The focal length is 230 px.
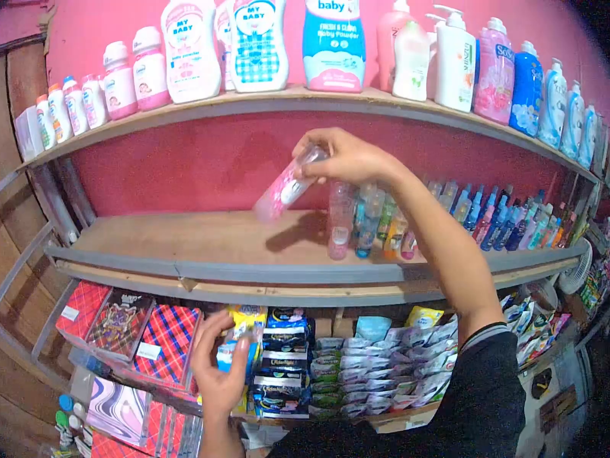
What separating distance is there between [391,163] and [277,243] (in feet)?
1.250

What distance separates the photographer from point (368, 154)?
0.264 metres

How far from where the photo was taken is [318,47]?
0.252 metres

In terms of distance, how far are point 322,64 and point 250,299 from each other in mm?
450

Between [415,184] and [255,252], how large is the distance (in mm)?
403

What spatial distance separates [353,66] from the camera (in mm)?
267

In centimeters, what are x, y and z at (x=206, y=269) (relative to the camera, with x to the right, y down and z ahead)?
(-20.1, 8.5, 44.6)

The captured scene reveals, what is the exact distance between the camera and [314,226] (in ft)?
2.083

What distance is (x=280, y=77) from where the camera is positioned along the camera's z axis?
29.7cm

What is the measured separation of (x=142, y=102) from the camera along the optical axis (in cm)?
28.7

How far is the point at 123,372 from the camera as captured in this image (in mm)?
487

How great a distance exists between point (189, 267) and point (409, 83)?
53.5 cm

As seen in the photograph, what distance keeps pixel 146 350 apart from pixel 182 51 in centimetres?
73.4

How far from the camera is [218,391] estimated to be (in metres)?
0.240

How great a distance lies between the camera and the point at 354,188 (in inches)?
20.65

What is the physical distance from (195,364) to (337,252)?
364 mm

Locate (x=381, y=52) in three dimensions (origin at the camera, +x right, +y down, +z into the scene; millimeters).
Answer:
(147, -318, 318)

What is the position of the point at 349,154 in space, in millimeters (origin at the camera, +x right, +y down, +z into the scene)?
(56, -90, 271)
